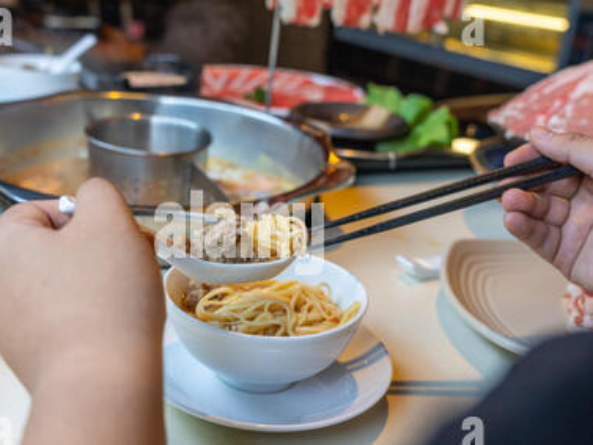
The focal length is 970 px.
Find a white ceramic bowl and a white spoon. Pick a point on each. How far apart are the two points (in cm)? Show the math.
White ceramic bowl: at (268, 349), depth ≈ 51.6 cm
White spoon: at (202, 264), depth ≈ 54.0 cm
Difference across the image ≈ 5.7 cm
Depth difference = 54.0 − 51.6 = 2.4 cm
Total distance = √(difference across the image² + depth difference²) = √(5.7² + 2.4²) = 6.2 cm
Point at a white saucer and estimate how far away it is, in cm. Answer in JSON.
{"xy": [285, 404], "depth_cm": 54.7}
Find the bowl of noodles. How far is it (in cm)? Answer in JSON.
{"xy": [268, 323], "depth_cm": 56.0}
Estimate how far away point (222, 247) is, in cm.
54.8
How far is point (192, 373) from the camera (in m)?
0.56
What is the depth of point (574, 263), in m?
0.64
